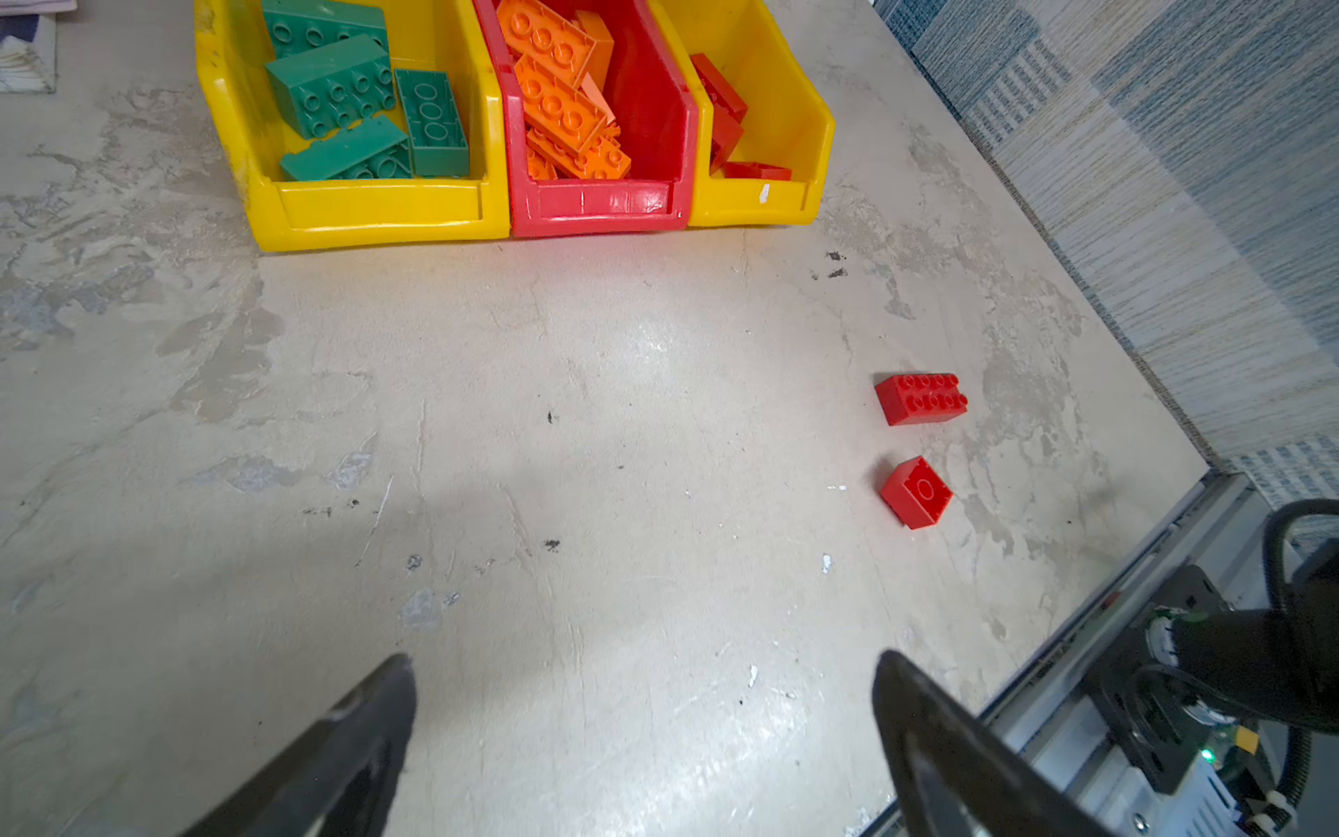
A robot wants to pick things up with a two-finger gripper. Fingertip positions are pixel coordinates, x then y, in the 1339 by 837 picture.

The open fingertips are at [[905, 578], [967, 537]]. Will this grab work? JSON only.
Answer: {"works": false, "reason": "misses"}

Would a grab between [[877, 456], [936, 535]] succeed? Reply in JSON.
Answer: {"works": true}

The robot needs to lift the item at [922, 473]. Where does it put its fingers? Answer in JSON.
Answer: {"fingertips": [[887, 458], [927, 534]]}

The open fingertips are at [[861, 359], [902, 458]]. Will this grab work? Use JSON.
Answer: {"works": false, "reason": "slips"}

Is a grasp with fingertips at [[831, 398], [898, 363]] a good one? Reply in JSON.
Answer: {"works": false, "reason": "slips"}

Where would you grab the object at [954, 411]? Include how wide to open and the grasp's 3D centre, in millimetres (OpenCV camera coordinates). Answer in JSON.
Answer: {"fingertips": [[904, 370], [931, 436]], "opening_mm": 53, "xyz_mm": [215, -1, 366]}

